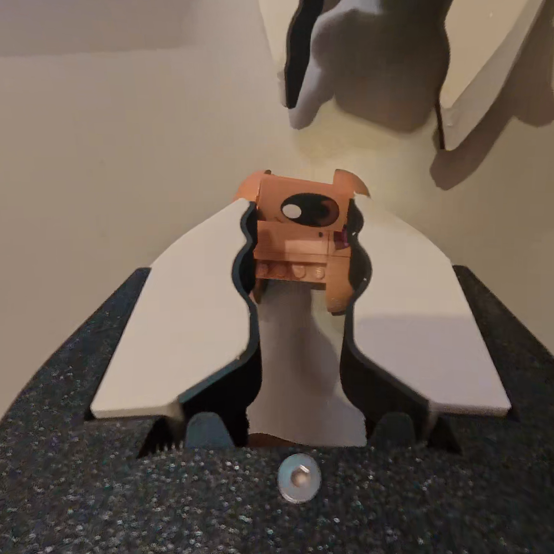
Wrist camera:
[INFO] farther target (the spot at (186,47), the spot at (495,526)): The spot at (186,47).
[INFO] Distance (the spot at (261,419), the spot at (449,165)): 5.6 in.
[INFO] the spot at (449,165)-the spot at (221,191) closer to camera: The spot at (449,165).
